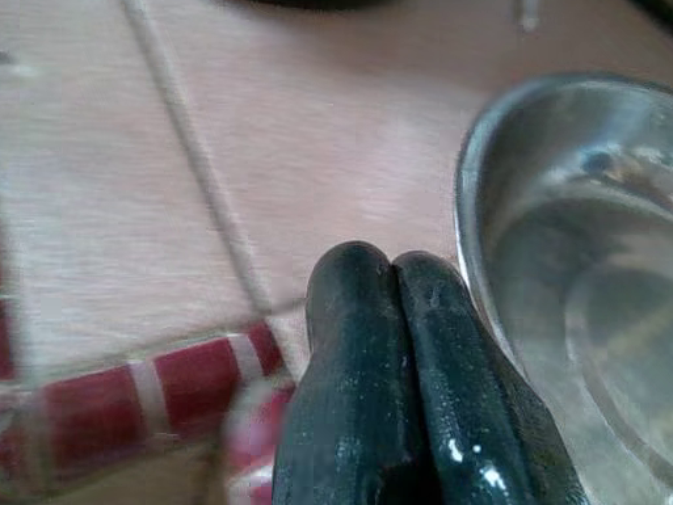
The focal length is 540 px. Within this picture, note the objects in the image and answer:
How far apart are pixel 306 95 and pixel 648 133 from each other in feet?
0.370

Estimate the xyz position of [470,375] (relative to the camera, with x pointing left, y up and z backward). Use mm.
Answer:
(-15, -14, -60)

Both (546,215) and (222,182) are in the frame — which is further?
(546,215)

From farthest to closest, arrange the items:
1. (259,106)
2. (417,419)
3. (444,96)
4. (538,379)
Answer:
(444,96)
(259,106)
(538,379)
(417,419)

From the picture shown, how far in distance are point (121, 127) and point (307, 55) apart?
0.070m

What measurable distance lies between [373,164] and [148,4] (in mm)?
92

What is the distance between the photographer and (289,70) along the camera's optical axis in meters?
0.176

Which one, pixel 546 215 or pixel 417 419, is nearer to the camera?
pixel 417 419

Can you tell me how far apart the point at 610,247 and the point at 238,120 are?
125 millimetres

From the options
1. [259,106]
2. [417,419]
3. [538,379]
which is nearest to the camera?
[417,419]

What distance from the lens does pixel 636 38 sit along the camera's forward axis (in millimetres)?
266

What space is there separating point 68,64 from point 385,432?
145mm

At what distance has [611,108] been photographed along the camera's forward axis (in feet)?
0.547

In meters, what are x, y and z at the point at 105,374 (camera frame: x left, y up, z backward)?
(0.047, -0.025, -0.110)

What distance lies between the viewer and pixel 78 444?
0.353 ft

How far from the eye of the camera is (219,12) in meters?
0.183

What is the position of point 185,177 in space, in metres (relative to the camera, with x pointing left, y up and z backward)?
(0.039, 0.020, -0.141)

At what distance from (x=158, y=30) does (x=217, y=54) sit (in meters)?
0.020

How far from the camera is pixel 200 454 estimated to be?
0.396ft

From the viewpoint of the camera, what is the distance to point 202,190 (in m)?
0.140

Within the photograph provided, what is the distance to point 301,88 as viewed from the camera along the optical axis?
0.566 ft

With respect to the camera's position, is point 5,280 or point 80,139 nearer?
point 5,280

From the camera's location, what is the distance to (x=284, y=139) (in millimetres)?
158
